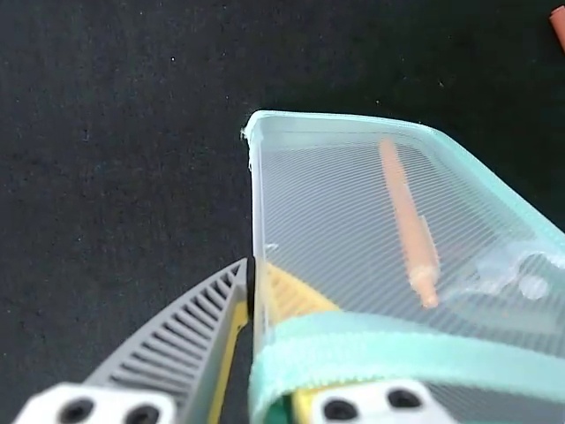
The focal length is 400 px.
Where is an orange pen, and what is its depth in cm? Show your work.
Pixel: (407, 226)
Endpoints: (396, 226), (423, 219)
Apparent size = sqrt((423 - 396)^2 + (226 - 219)^2) = 28 px
Real size: about 1.6 cm
Distance = focal length * real size / apparent size = 400 * 1.6 / 28 = 22.9 cm
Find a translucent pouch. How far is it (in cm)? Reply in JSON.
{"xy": [371, 230], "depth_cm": 21.4}
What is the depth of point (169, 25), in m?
0.252
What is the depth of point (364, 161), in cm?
24.0
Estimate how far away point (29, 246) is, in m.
0.274
